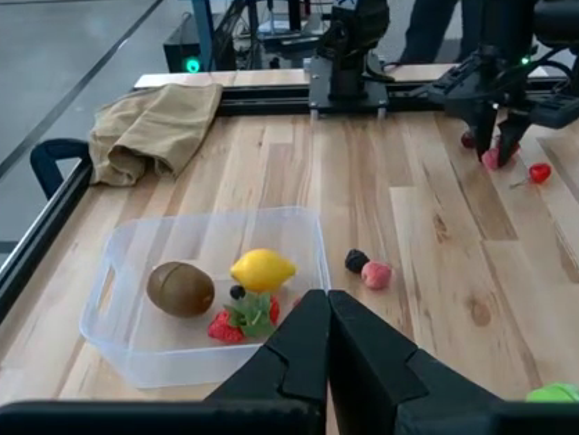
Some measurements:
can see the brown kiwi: Yes
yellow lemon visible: Yes
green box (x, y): No green box visible
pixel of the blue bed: Not found
